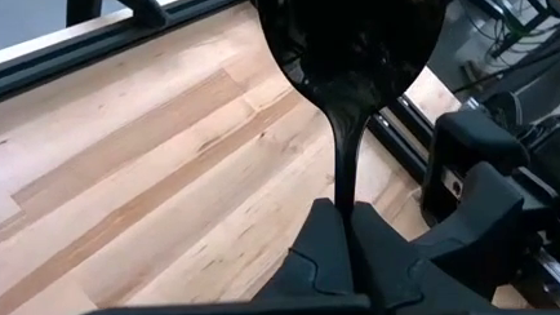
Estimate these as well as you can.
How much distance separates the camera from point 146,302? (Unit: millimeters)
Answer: 325 mm.
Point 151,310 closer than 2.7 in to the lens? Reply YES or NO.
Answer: YES.
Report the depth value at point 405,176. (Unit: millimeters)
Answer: 493 mm.
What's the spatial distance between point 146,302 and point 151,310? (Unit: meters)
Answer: 0.316 m.
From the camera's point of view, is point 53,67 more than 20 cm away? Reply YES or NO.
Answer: YES.
